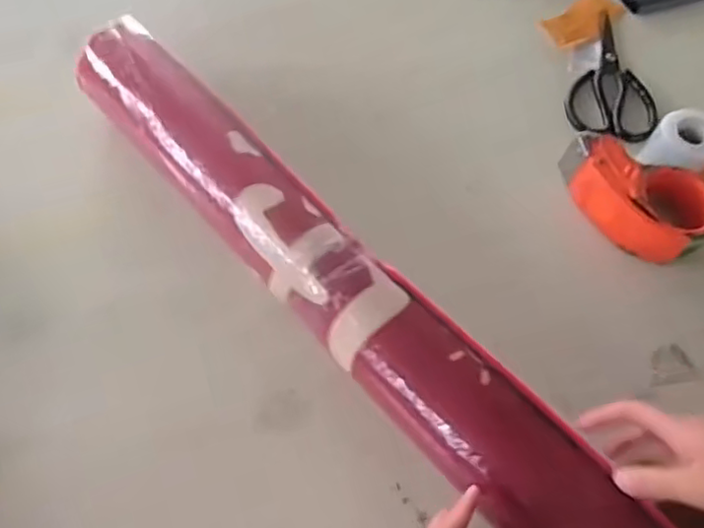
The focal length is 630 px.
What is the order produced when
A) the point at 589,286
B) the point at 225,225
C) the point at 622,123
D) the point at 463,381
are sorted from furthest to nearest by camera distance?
the point at 622,123 > the point at 589,286 > the point at 225,225 > the point at 463,381

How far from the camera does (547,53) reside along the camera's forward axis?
85.3cm

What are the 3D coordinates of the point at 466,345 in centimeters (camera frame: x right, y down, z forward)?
(9.5, 7.0, 55.2)

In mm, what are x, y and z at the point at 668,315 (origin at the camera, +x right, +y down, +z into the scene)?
(319, 53, 690)

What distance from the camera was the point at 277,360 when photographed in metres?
0.61

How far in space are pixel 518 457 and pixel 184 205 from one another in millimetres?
406

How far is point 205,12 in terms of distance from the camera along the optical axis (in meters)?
0.92

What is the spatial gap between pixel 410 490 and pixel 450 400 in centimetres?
10.1

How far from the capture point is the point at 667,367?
658 mm

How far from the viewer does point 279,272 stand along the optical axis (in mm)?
583

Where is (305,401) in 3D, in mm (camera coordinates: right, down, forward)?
(-47, 132, 598)

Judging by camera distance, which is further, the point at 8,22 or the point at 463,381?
the point at 8,22

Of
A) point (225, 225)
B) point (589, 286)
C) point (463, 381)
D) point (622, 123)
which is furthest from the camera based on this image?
point (622, 123)

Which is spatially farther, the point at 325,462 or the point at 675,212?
the point at 675,212

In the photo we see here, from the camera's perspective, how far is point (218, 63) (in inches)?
34.23

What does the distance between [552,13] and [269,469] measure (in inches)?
27.71

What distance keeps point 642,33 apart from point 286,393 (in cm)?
70.4

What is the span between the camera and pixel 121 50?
0.67 metres

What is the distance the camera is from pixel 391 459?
0.58m

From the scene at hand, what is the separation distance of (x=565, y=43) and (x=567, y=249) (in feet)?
1.02

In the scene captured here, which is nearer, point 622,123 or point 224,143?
point 224,143

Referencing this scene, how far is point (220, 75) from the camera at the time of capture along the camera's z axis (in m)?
0.86

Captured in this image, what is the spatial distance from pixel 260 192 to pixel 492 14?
0.48 metres
